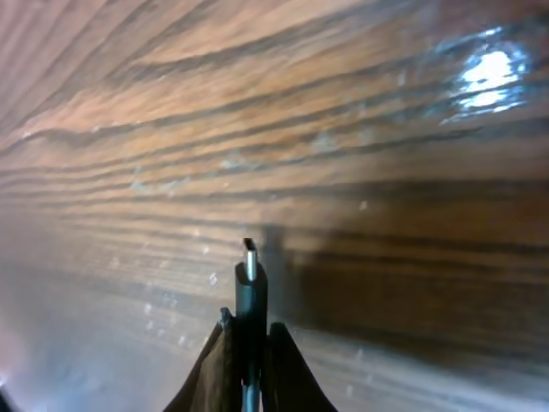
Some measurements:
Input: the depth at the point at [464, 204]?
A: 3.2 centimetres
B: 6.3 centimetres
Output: B
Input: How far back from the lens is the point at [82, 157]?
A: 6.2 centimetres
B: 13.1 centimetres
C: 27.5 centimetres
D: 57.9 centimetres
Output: B
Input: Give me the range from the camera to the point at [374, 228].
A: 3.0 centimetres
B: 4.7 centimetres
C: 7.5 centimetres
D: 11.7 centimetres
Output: C
